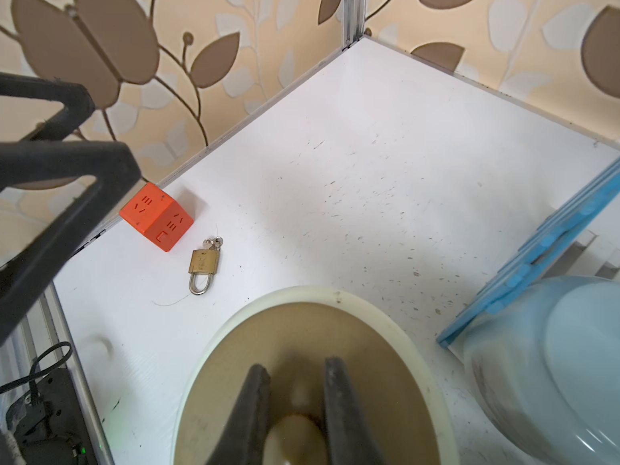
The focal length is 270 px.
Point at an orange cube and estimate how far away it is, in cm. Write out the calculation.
Location: (155, 216)
Edges: (142, 234), (172, 198)
Apparent size = √((172 - 142)² + (234 - 198)²) = 47 px
Actual size ≈ 5.9 cm
Distance = focal length · actual size / apparent size = 270 · 5.9 / 47 = 33.9 cm
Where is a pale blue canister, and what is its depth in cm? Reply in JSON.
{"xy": [566, 366], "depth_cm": 15.9}
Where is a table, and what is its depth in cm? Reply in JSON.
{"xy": [358, 158], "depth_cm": 42.4}
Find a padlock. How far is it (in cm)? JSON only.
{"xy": [203, 262], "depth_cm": 36.9}
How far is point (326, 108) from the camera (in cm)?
49.0
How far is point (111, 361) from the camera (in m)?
0.34
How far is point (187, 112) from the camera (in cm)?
49.7
